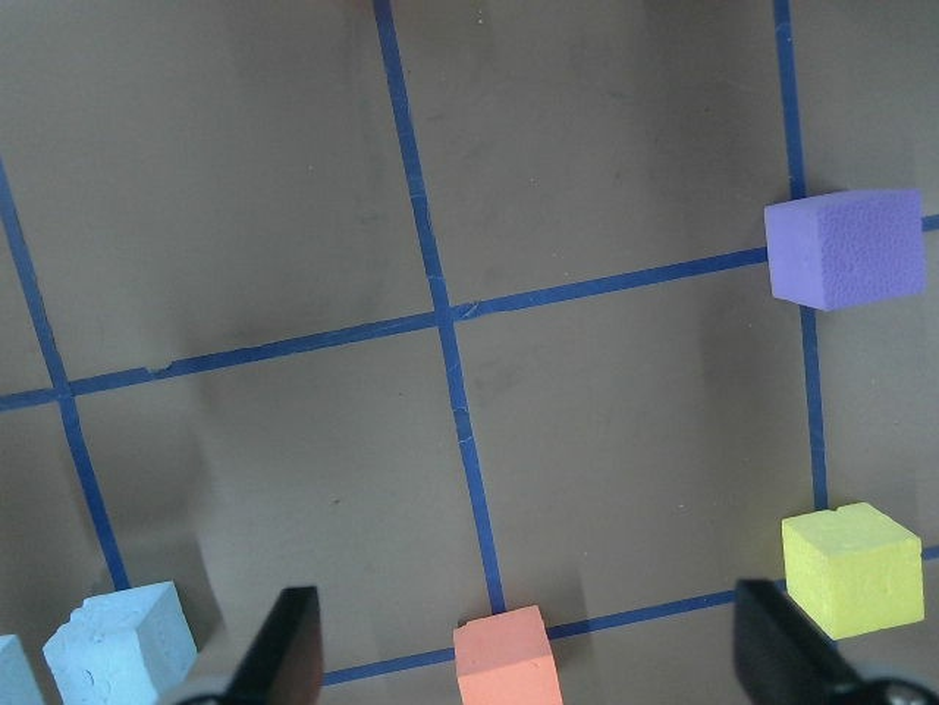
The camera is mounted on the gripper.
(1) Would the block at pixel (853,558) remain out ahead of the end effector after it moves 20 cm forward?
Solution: yes
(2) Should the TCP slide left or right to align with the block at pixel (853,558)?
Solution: From what I can see, right.
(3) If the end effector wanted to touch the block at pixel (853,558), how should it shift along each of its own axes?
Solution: You'd move 22.4 cm right, 9.9 cm down and 25.4 cm forward.
